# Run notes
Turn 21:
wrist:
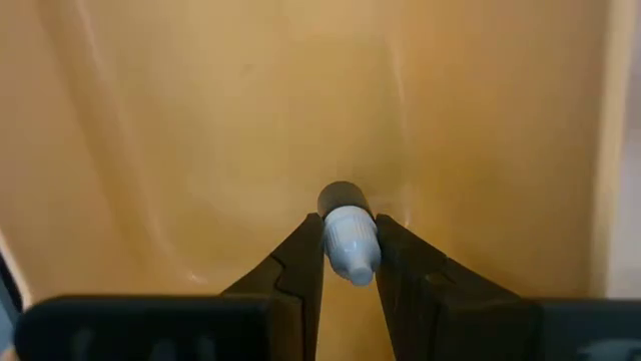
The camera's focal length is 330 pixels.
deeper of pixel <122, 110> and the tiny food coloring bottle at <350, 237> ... pixel <122, 110>
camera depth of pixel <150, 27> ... 11.7 centimetres
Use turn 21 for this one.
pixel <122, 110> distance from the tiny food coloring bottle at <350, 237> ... 10.1 centimetres
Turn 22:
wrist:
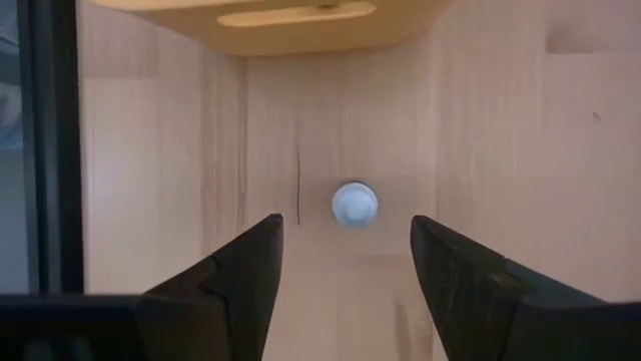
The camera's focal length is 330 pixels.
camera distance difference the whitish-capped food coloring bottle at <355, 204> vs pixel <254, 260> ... 4.8 centimetres
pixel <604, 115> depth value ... 14.5 centimetres
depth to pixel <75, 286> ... 17.4 centimetres
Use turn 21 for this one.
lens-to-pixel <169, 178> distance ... 13.2 centimetres
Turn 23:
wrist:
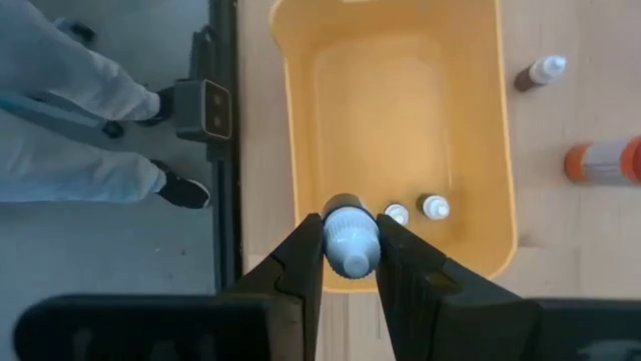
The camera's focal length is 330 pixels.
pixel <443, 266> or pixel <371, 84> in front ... pixel <443, 266>
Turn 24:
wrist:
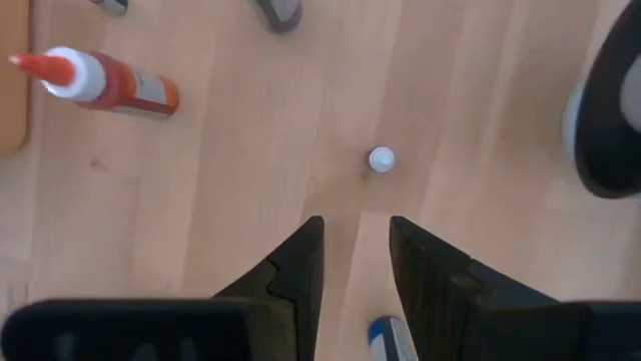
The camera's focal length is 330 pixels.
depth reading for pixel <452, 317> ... 6.2 centimetres
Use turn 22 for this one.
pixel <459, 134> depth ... 15.1 centimetres
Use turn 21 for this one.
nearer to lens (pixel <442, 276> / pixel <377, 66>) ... pixel <442, 276>
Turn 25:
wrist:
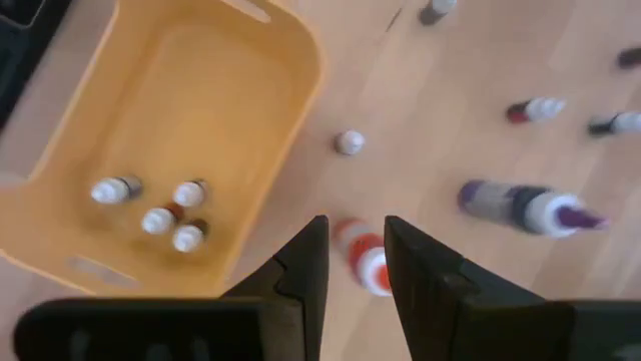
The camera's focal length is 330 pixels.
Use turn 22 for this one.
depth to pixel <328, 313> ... 16.0 centimetres
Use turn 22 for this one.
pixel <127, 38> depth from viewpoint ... 16.6 centimetres
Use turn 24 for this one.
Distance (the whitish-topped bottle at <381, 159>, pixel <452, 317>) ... 17.1 centimetres
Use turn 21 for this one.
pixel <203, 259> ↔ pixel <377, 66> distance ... 10.6 centimetres
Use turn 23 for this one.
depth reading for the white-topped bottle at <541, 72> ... 23.1 centimetres
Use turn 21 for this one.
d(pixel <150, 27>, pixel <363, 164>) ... 9.2 centimetres
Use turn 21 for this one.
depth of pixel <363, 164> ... 12.5 centimetres
